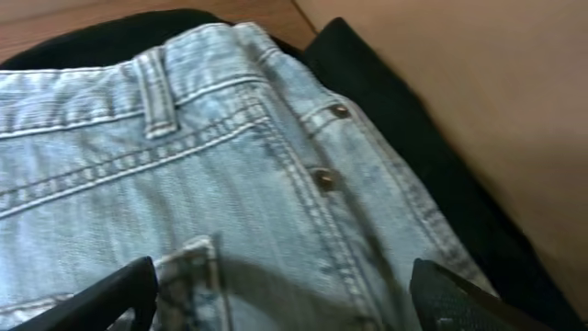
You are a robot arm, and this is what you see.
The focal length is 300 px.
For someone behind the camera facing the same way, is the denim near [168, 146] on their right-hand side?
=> no
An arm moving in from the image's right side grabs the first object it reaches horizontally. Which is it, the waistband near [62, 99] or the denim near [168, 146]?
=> the denim
